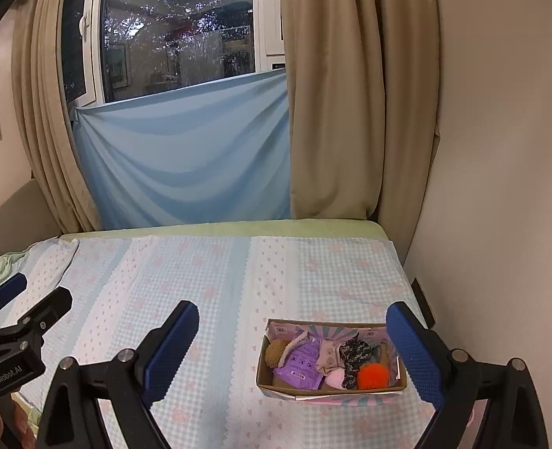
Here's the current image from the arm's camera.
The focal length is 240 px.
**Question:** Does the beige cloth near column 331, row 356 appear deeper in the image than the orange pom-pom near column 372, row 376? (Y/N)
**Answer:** Y.

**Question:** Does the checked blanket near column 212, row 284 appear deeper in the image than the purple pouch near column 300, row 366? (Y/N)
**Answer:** Y.

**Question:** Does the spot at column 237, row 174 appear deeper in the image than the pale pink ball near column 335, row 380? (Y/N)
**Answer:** Y.

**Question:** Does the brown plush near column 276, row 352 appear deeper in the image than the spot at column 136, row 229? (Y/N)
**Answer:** N.

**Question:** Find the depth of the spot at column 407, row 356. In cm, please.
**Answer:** 8.1 cm from the camera.

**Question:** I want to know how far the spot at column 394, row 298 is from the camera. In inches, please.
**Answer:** The depth is 25.2 in.

